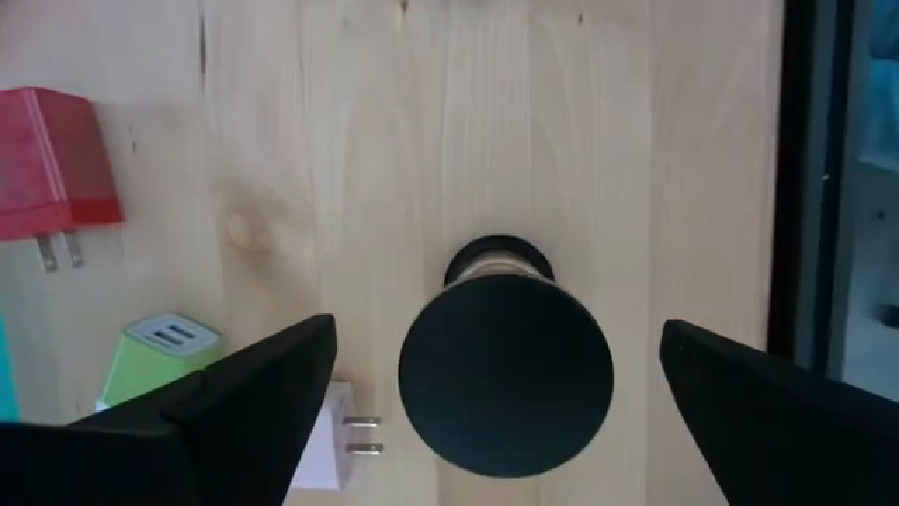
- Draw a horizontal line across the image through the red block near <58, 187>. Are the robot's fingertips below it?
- Yes.
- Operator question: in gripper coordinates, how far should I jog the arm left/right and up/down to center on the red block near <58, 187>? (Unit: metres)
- Left 0.169 m, then up 0.020 m.
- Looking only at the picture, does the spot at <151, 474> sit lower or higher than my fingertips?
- Lower.
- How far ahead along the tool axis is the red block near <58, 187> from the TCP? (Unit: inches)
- About 3.2 in.
